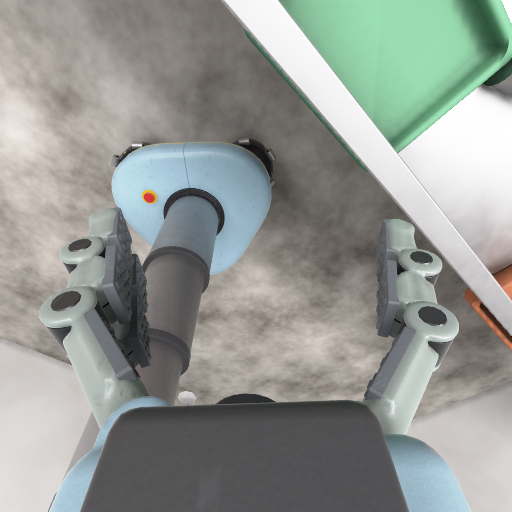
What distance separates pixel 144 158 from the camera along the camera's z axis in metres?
0.861

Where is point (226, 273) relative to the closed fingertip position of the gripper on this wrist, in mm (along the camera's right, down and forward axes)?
(-145, 93, 1314)

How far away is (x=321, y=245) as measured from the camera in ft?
4.486

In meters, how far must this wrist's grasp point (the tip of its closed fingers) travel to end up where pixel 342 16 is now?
0.188

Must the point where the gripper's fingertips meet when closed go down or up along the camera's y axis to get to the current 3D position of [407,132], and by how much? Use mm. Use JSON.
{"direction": "up", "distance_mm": 96}

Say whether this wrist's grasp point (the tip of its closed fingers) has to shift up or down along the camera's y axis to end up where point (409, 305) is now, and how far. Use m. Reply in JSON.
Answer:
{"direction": "down", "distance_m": 0.023}

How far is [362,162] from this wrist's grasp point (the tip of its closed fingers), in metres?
0.149

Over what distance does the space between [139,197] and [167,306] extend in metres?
0.501

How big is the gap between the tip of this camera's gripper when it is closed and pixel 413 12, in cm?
21.1

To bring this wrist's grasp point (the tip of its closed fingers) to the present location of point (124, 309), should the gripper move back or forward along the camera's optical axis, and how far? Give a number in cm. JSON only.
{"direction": "back", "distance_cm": 4.7}

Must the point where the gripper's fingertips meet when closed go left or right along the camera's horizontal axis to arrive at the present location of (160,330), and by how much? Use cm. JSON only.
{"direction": "left", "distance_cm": 16.6}

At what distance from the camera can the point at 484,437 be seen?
79.48 inches

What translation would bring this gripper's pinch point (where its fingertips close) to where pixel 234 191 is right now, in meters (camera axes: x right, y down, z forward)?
(-0.067, -0.193, 0.778)

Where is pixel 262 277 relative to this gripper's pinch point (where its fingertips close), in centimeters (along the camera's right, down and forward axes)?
(3.2, 11.4, 133.3)

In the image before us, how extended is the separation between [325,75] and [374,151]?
0.070 m

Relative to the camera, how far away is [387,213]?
1.272m

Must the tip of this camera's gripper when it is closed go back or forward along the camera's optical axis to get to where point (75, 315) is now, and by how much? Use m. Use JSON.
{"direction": "back", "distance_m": 0.064}

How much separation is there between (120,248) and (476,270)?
34.9 cm

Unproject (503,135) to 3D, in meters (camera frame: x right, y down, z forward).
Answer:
(0.226, -0.110, 0.272)

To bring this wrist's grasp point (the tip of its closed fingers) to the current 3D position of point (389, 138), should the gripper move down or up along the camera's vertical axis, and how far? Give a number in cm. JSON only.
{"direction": "up", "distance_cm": 9.6}
